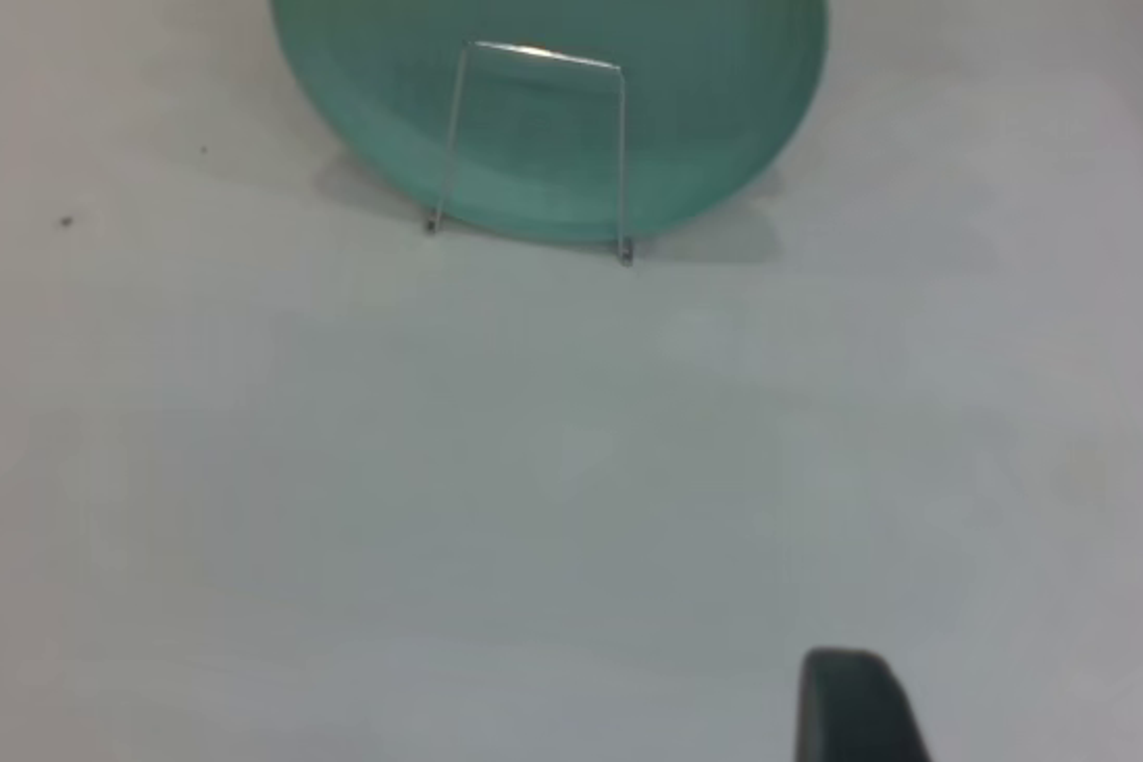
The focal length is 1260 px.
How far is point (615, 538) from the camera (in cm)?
47.9
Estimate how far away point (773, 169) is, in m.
0.579
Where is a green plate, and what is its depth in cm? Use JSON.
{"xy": [544, 42], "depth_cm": 53.5}
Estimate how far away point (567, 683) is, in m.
0.448
